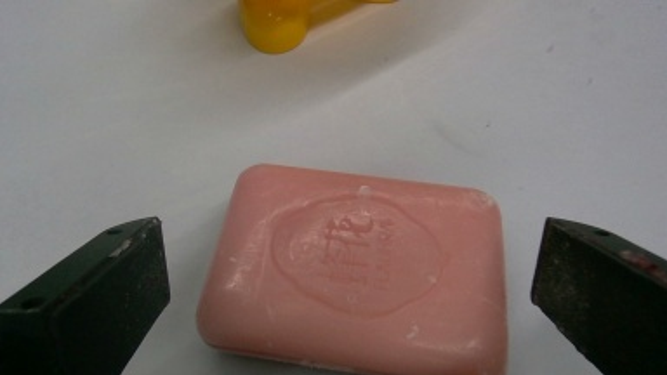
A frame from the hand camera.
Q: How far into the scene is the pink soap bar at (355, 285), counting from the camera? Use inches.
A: 3.7in
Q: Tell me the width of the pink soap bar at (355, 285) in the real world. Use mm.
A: 52mm
